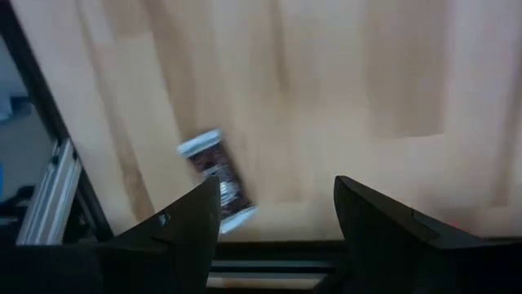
If the photo were a map with north at the top, would the black frame rail at (x=38, y=91) be north of the dark-wrapped candy at (x=226, y=171)? -> yes
Which would survive longer if the image were gradually cropped from the left: the black frame rail at (x=38, y=91) or the dark-wrapped candy at (x=226, y=171)? -> the dark-wrapped candy
To keep the black frame rail at (x=38, y=91) in the shot while discarding one half, right or left, which half goes? -> right
